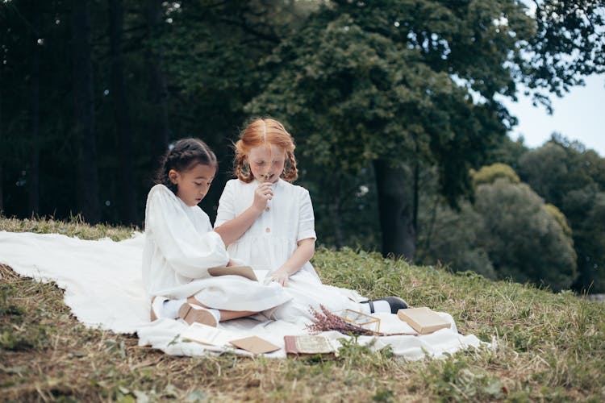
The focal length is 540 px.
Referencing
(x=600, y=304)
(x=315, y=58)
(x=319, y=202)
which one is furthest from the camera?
(x=319, y=202)

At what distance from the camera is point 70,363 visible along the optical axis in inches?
111

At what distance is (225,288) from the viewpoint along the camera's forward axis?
347 centimetres

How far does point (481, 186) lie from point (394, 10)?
21.9 m

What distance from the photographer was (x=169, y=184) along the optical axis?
3865 millimetres

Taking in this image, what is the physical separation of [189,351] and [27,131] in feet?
43.8

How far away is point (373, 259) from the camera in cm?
654

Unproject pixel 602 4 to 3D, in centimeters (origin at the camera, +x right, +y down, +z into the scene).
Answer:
(609, -400, 1097)

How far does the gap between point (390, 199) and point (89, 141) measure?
7.31 metres

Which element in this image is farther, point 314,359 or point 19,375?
point 314,359

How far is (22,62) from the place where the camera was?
14.7 metres

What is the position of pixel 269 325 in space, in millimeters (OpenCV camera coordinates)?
(-223, 845, 3691)

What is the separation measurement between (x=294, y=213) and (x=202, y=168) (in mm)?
901

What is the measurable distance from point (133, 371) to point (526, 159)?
1620 inches

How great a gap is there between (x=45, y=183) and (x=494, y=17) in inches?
525

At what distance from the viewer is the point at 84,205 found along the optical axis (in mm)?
12141

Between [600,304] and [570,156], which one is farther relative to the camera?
[570,156]

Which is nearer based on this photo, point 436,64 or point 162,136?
point 436,64

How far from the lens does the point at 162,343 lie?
123 inches

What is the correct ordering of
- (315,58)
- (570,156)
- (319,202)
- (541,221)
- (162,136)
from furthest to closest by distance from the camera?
(570,156)
(541,221)
(319,202)
(162,136)
(315,58)

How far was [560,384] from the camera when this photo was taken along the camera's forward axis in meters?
3.03

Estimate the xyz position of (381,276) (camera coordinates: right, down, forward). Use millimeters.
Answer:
(822, 772, 5602)

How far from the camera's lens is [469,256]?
26797 millimetres
